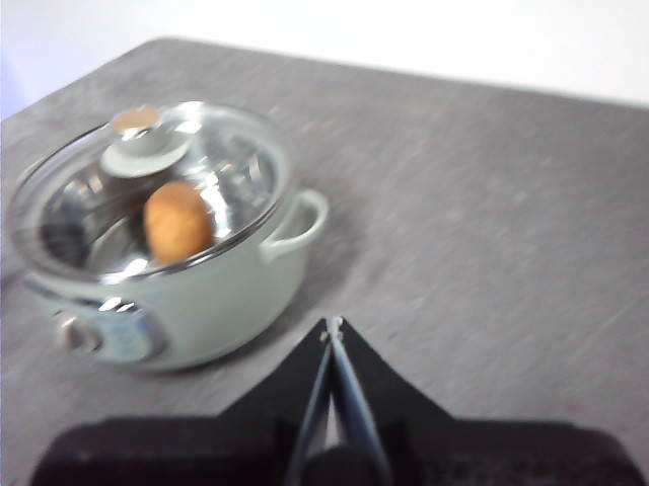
What's the z-distance of the pot @ (193,294) from the camera? Round it. Reply in plain English. About 14 in from the camera.
What's the distance from my viewpoint to the lid @ (152,197)? Round it. Reply in plain English. Maybe 17 in.
Camera distance of the spot at (100,279)? Round it. Reply in plain English. It's roughly 13 in from the lens.
How far back from the lens is the orange-brown potato @ (176,221)? Round it. Reply in plain English. 16 in or so.
Quick check: how far is the pot @ (193,294) from the orange-brown potato @ (176,221)? Round it. Reply in plain English. I get 4 in.
Could you estimate how far the spot at (403,67) is from the camera? Round it. Reply in plain English. Roughly 33 in from the viewpoint.
